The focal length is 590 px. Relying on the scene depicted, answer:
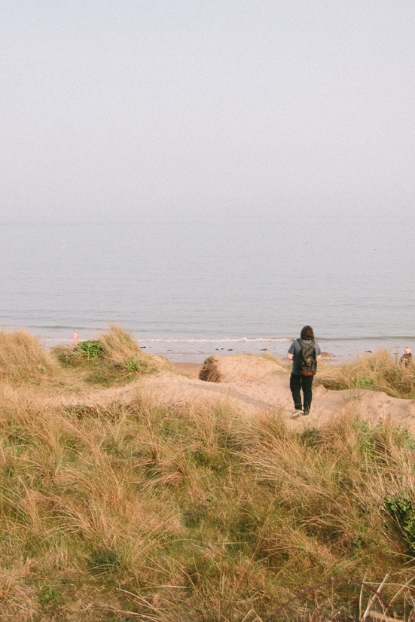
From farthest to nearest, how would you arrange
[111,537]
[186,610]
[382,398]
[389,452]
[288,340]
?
[288,340], [382,398], [389,452], [111,537], [186,610]

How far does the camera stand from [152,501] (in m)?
6.57

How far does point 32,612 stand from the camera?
473cm

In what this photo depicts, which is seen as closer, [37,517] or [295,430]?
[37,517]

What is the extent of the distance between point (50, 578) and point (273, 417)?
4650 mm

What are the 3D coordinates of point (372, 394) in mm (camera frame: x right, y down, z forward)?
(3589, 1804, 13045)

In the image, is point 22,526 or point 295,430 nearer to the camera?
point 22,526

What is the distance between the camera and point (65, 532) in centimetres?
594

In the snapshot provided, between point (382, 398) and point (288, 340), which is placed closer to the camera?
point (382, 398)

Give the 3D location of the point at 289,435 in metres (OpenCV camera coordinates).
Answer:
(1.20, 1.79, 8.83)

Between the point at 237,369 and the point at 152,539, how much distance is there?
11.7 meters

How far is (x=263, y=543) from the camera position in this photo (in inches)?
219

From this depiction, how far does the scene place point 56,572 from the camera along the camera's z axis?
208 inches

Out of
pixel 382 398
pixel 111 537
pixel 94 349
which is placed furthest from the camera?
pixel 94 349

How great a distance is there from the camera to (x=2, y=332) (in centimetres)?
1684

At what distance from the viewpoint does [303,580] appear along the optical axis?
4901 mm

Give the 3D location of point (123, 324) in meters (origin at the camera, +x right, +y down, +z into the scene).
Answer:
(-4.66, 0.69, 33.52)

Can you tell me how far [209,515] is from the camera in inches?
251

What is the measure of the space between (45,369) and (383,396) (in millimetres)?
7773

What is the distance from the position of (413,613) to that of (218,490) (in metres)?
4.14

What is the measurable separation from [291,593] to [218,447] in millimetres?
3730

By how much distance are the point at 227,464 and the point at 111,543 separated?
8.51 feet

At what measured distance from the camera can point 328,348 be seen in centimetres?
2735
